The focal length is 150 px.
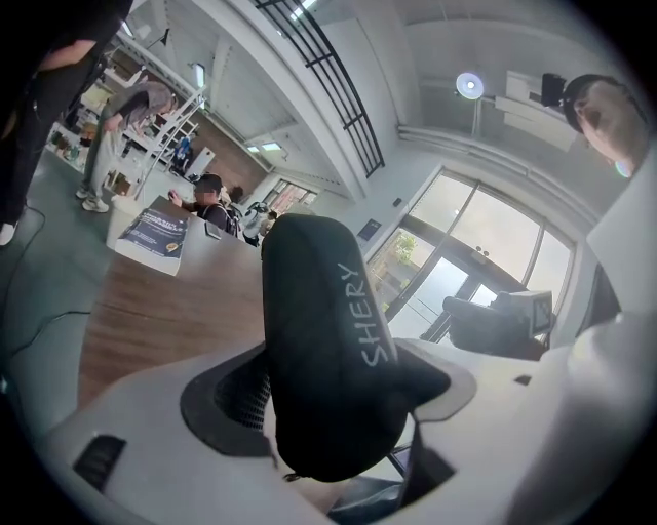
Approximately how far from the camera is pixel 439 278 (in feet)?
7.862

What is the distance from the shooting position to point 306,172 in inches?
177.99

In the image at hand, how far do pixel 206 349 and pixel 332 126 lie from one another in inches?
116.08

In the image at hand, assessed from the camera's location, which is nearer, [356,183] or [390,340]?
[390,340]

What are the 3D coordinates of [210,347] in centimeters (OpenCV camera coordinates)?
(-26.2, 18.4, 26.5)

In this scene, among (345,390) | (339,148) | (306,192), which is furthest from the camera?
(306,192)

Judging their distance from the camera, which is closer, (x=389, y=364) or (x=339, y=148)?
(x=389, y=364)

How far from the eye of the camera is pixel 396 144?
333.7 centimetres

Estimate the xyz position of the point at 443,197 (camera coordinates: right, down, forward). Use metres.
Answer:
(2.372, -1.388, 2.694)

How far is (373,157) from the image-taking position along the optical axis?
3.119 meters

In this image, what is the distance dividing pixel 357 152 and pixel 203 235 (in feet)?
10.908

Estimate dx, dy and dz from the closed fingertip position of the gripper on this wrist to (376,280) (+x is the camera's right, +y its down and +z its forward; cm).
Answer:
(88.1, 28.5, 285.6)

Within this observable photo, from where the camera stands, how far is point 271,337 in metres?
0.096

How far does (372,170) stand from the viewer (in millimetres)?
3353

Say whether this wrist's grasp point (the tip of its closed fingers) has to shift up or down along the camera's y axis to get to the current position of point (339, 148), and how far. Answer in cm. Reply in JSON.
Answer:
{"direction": "up", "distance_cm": 208.2}

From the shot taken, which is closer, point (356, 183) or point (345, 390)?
point (345, 390)

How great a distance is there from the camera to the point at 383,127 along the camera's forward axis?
2811mm

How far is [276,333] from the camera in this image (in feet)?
0.311

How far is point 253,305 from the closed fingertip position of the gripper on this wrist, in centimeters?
51.6

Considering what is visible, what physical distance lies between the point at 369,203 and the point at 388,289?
1894 mm

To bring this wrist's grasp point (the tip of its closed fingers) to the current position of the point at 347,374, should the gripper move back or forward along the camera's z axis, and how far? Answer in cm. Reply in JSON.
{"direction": "back", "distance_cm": 3.1}

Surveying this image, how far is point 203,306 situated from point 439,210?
362.5cm

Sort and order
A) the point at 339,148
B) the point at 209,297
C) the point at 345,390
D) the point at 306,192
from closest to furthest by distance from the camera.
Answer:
the point at 345,390 → the point at 209,297 → the point at 339,148 → the point at 306,192

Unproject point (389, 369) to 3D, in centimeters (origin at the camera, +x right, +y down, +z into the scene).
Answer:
(3.8, 6.8, 8.5)

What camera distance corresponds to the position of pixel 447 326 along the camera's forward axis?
2104mm

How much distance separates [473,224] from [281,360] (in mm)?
3573

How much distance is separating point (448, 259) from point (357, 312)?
10.038 feet
